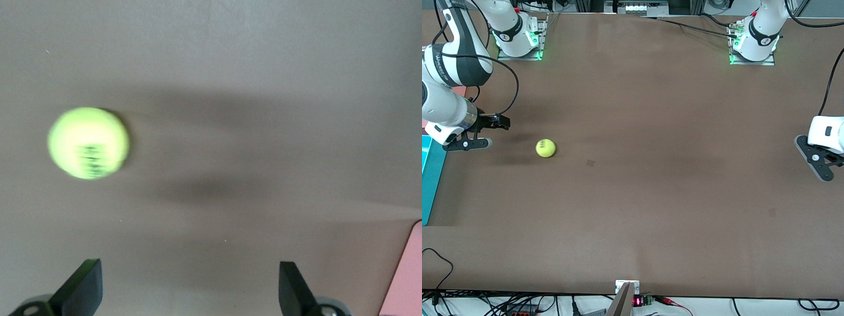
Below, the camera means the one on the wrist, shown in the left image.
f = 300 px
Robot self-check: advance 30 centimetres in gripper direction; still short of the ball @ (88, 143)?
Nope.

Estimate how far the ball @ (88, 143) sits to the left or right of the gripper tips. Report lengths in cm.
10.4 to the left

